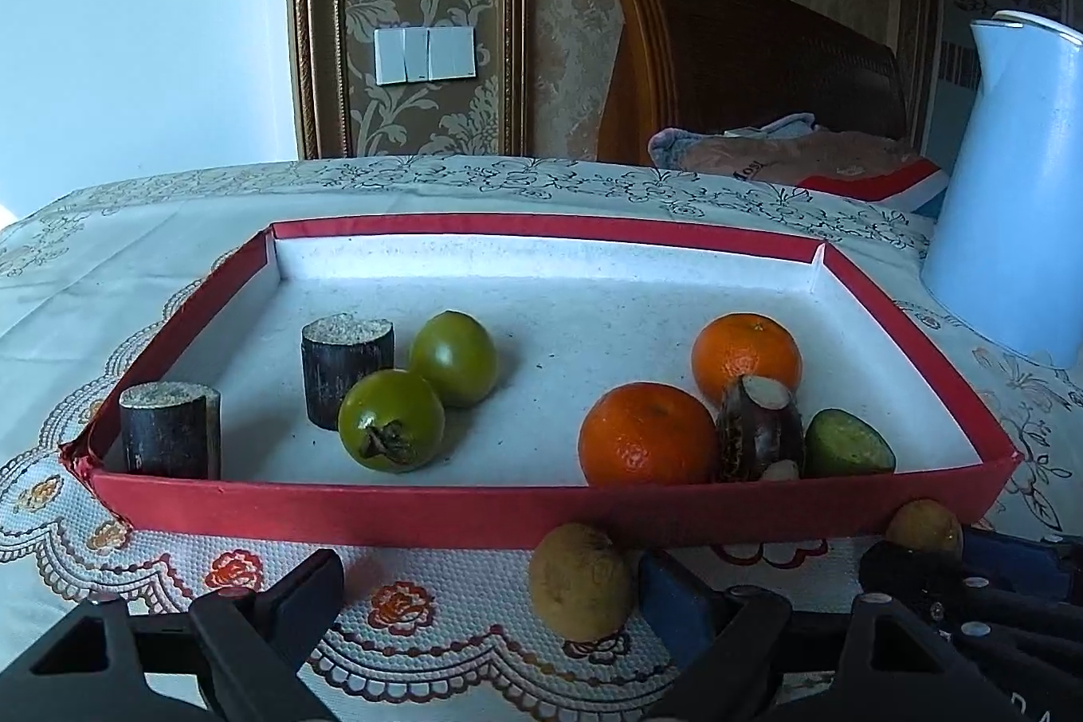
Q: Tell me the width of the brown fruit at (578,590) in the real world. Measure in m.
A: 0.029 meters
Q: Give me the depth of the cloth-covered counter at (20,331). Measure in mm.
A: 284 millimeters
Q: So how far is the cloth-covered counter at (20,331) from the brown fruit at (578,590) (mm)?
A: 359 millimeters
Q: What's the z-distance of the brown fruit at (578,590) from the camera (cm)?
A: 13.6 centimeters
